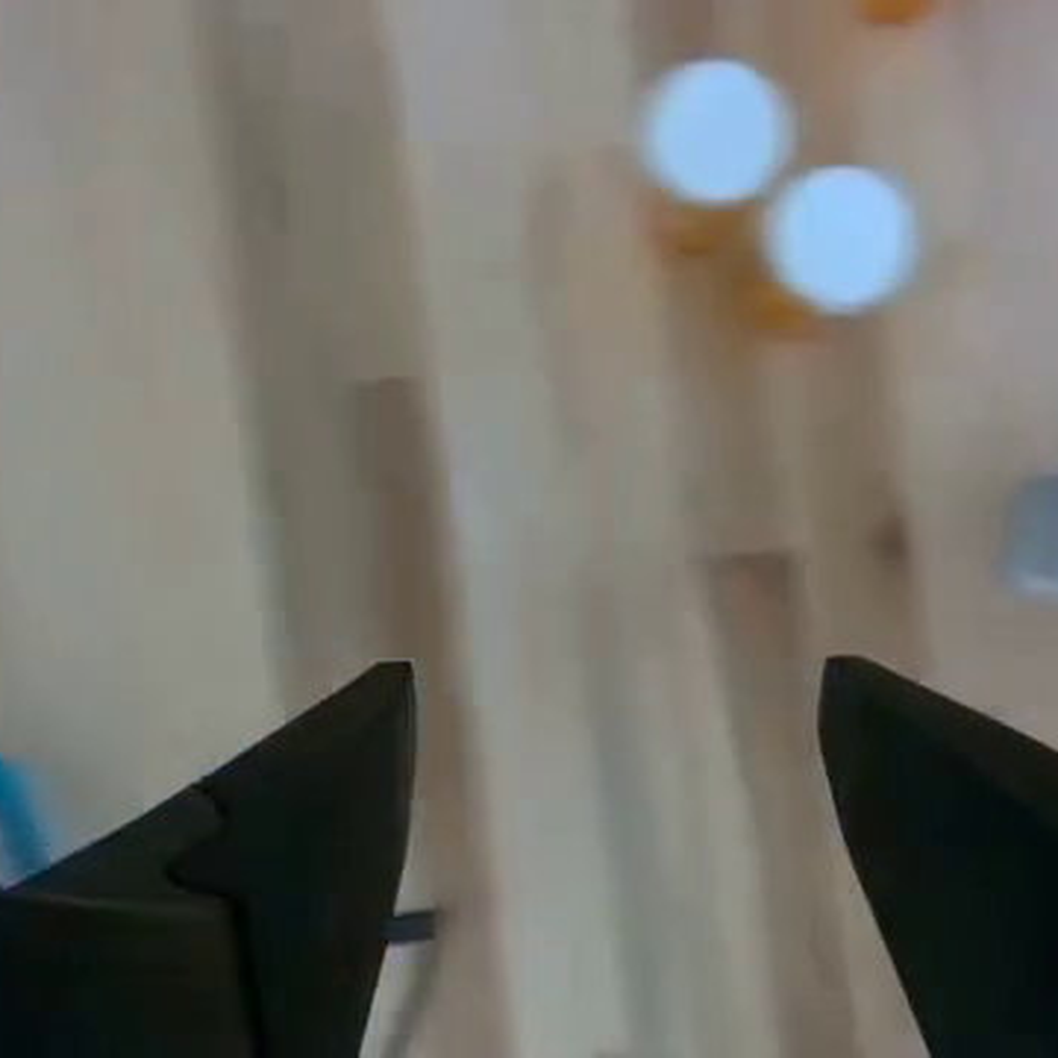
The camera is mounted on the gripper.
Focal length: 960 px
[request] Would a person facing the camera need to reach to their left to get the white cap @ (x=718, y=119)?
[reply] Yes.
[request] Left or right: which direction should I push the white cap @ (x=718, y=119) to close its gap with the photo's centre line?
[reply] Left.
